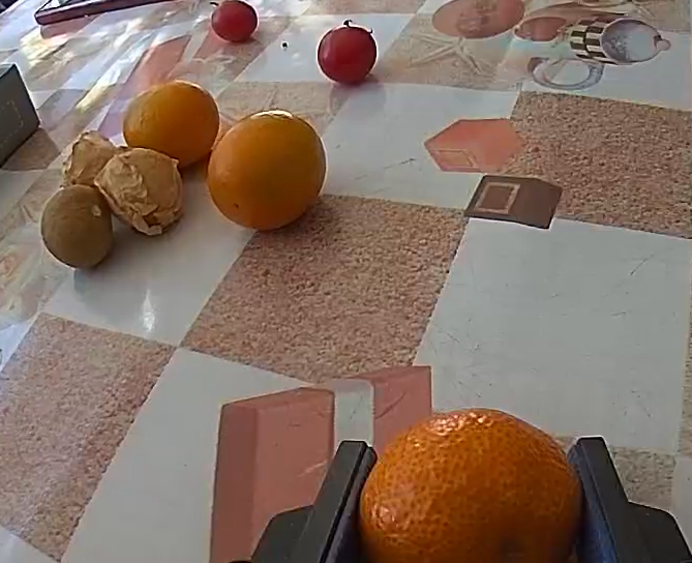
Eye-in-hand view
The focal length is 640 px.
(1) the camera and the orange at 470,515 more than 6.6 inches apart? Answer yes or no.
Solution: no
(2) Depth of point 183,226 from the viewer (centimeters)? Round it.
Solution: 20 centimeters
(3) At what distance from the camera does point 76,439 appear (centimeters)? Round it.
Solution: 15 centimeters
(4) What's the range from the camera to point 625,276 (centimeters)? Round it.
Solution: 15 centimeters
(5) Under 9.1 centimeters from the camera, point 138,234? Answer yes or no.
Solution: no
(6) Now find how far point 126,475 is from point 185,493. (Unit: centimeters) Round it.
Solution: 2 centimeters
